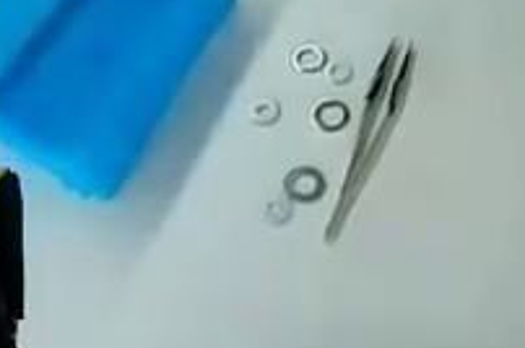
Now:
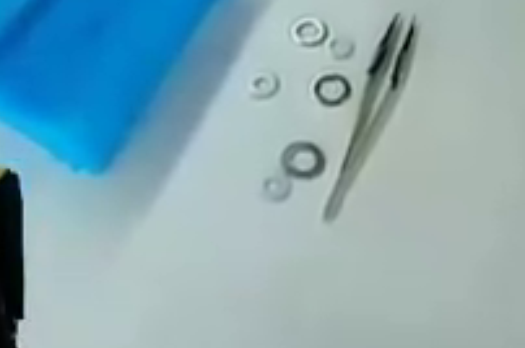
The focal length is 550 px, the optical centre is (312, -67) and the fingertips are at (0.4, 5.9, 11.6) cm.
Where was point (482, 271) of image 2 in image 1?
[479, 287]
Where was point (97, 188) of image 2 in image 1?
[106, 213]
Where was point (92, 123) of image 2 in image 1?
[99, 152]
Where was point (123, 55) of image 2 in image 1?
[128, 88]
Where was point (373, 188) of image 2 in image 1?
[373, 208]
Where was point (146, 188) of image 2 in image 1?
[154, 213]
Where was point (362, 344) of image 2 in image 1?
out of view
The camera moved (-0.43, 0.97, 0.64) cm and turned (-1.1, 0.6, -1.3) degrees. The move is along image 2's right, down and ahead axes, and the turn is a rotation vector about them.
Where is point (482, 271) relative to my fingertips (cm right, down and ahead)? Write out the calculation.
Same point in image 1: (479, 287)
Lens distortion: noticeable, but triangulation still works here
With the camera's turn undone = (479, 287) rotated by (1.1, -0.6, 1.3) degrees = (463, 275)
Parallax in x = 463 - 482 = -19 px
Pixels from centre = 463 - 312 = 151 px
Depth = (focal length * move right - pixels from centre * move ahead) / parallax = (550 * (-0.43) - 151 * 0.64) / (-19) = (-236.5 - 96.64) / (-19) = -333.14 / (-19) = 17.5 cm
Right of the camera ~ 6.5 cm
Down from the camera ~ 13.0 cm
Offset = (right, down, depth) - fingertips = (6.5, 13.0, 17.5) - (0.4, 5.9, 11.6) = (6.1, 7.1, 5.9) cm
Between the fingers? no
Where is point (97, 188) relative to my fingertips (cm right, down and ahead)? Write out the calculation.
Same point in image 1: (106, 213)
Lens distortion: too large to triangulate
Depth ~ 21.3 cm
Right of the camera ~ -9.6 cm
Down from the camera ~ 11.4 cm
Offset = (right, down, depth) - fingertips = (-9.6, 11.4, 21.3) - (0.4, 5.9, 11.6) = (-10.0, 5.5, 9.7) cm
Between the fingers? no
